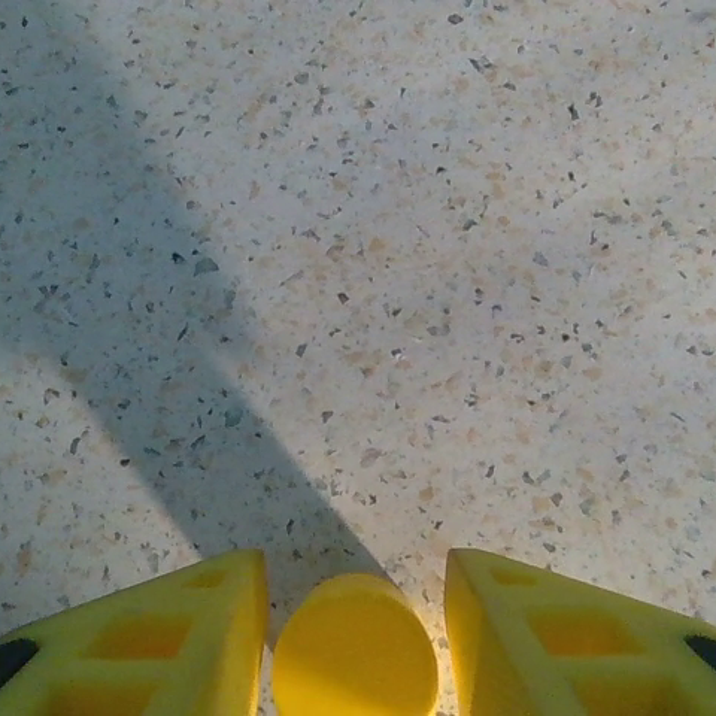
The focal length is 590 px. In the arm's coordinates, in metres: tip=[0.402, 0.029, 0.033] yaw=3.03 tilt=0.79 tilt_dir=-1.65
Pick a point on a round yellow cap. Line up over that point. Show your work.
Round yellow cap: at (355, 646)
Going straight down, the gripper lands at: (355, 580)
Gap right in the picture ≈ 0.000 m
Gap up in the picture ≈ -0.009 m
Picture right, in the arm's axes = (cos(yaw), sin(yaw)) = (cos(3.03), sin(3.03)) = (-0.994, 0.111)
Picture up, in the arm's axes = (-sin(yaw), cos(yaw)) = (-0.111, -0.994)
Move = gap right × picture right + gap up × picture up = 0.000 × (-0.994, 0.111) + (-0.009) × (-0.111, -0.994) = (0.001, 0.009) m
Goal = tip + move = (0.402, 0.029) + (0.001, 0.009) = (0.403, 0.038) m
Distance to move = √(0.001² + 0.009²) = 0.009 m
Lined up already (within 0.02 m)? 0.009 < 0.02, so yes
